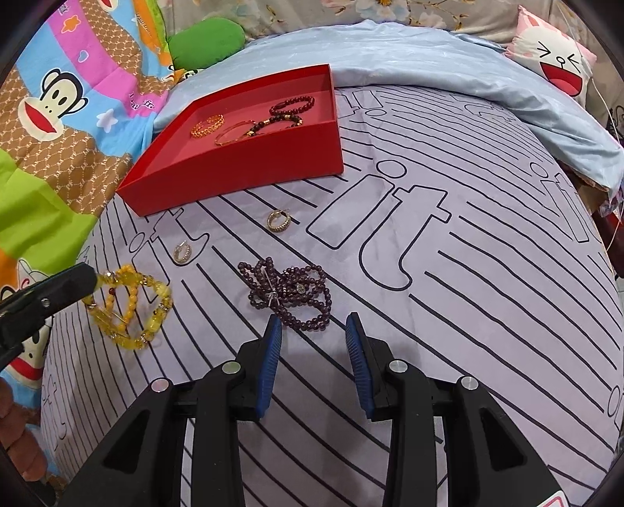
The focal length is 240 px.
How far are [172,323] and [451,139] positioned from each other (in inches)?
12.00

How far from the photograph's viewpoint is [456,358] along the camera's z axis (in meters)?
0.11

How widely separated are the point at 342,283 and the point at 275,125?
23.4 centimetres

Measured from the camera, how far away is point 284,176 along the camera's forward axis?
19.3 centimetres

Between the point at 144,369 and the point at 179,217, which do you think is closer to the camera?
the point at 144,369

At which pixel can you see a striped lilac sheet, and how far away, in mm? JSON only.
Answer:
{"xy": [468, 273], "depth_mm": 127}

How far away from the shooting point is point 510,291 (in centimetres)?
11.4

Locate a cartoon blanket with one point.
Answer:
(58,97)

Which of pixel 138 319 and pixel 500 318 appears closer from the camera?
pixel 500 318

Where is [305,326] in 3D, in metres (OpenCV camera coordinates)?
(-0.004, 0.036, 0.133)

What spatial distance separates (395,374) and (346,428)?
5.6 centimetres

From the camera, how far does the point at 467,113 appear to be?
0.23m

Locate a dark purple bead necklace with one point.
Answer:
[290, 291]

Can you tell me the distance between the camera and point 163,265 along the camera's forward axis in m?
0.18

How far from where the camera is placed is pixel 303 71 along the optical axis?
0.28 metres

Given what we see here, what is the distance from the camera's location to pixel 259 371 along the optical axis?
78 mm

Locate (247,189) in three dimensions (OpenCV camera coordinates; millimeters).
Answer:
(-59, -66, 206)

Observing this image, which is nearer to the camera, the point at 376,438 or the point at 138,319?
the point at 376,438

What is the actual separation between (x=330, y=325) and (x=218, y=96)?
0.40 metres

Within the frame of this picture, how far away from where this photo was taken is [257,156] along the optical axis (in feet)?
0.57
